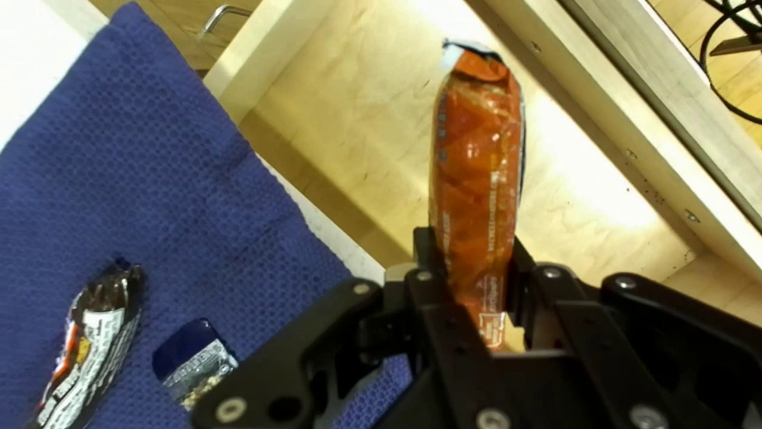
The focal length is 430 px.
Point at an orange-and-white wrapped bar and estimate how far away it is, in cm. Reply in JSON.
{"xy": [477, 161], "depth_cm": 13.0}
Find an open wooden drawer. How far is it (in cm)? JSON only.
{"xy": [356, 119], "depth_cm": 34.7}
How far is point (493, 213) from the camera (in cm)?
13.6
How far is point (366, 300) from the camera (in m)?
0.116
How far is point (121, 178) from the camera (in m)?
0.207
